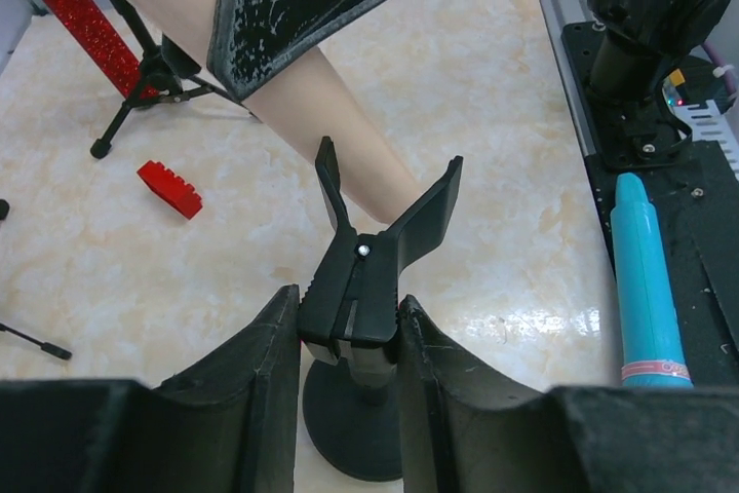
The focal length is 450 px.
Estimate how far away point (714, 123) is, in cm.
40.6
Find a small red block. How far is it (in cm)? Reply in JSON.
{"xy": [166, 184], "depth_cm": 42.3}
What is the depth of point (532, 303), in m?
0.36
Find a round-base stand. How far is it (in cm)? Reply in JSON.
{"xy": [351, 411], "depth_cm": 32.3}
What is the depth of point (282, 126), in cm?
15.5
